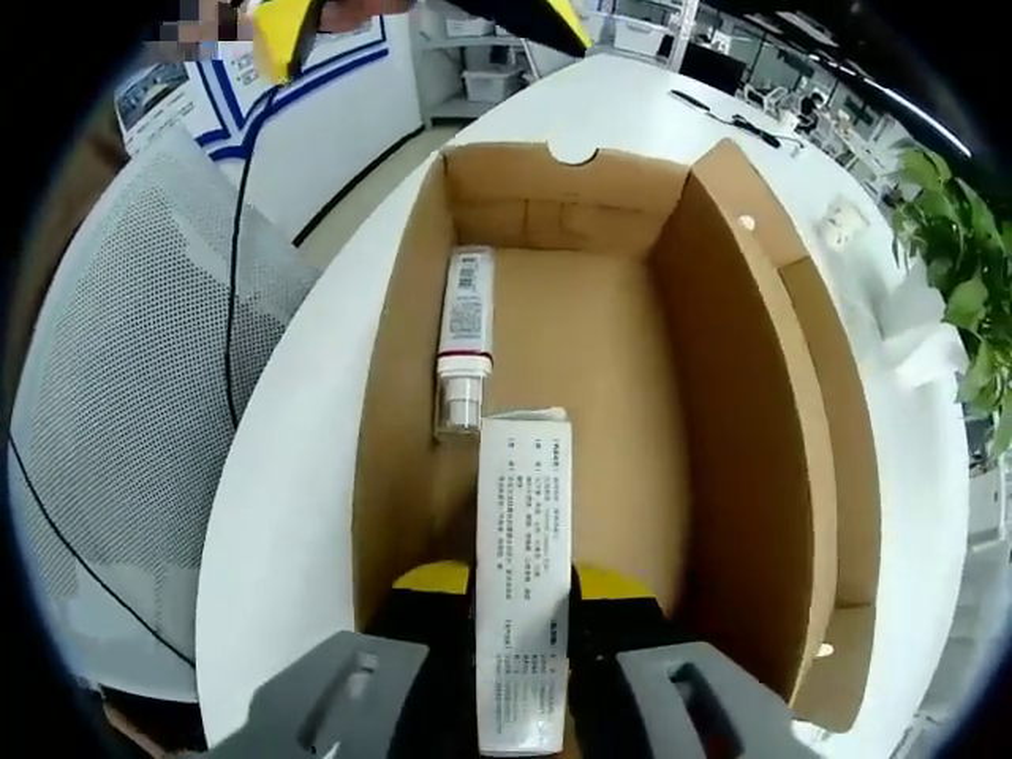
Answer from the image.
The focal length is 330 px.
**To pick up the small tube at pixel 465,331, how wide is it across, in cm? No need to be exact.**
Probably around 3 centimetres.

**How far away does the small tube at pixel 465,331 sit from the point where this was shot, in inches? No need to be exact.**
The small tube at pixel 465,331 sits about 7 inches away.

